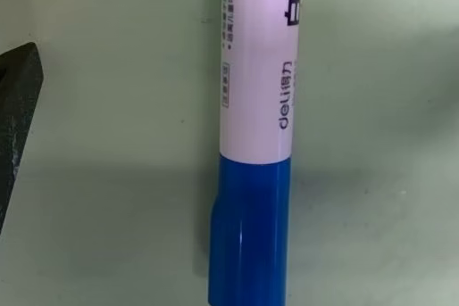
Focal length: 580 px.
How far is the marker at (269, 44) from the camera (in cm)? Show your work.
Real size ≈ 1.5 cm
Opposite edges: (222, 43), (298, 46)
Apparent size = sqrt((298 - 222)^2 + (46 - 43)^2) = 76 px
Distance from the camera = focal length * real size / apparent size = 580 * 1.5 / 76 = 11.4 cm
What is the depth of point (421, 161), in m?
0.14
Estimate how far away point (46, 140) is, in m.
0.13
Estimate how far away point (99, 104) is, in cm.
13.2
